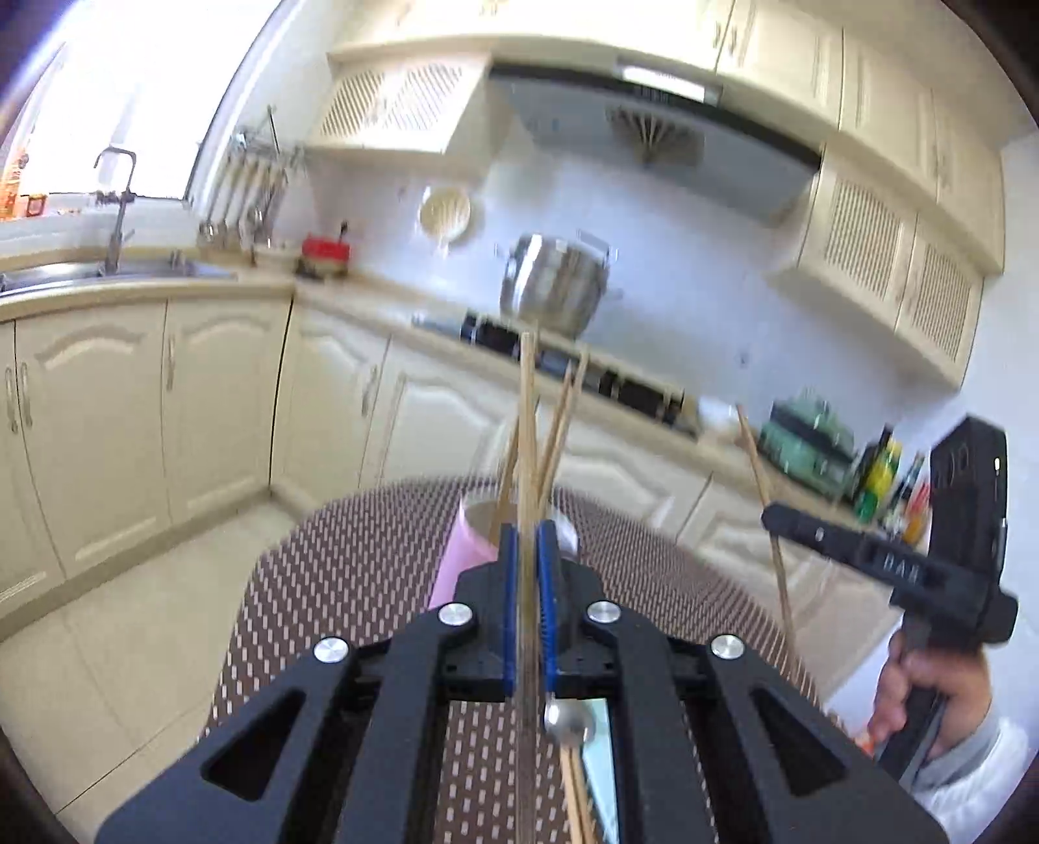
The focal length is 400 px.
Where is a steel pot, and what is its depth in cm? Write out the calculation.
Pixel: (559, 286)
Opposite edges: (503, 276), (603, 295)
Size in pixels = sqrt((603 - 503)**2 + (295 - 276)**2) = 102 px
Actual size ~ 27.7 cm
Distance = focal length * actual size / size in pixels = 400 * 27.7 / 102 = 108.6 cm
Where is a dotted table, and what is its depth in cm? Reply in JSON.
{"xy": [351, 572], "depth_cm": 29.3}
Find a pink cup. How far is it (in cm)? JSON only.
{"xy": [462, 552], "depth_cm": 23.0}
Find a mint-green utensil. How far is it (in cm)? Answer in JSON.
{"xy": [601, 767], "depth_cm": 19.0}
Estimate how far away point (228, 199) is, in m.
1.003
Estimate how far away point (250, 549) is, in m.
1.004
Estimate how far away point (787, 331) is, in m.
1.128
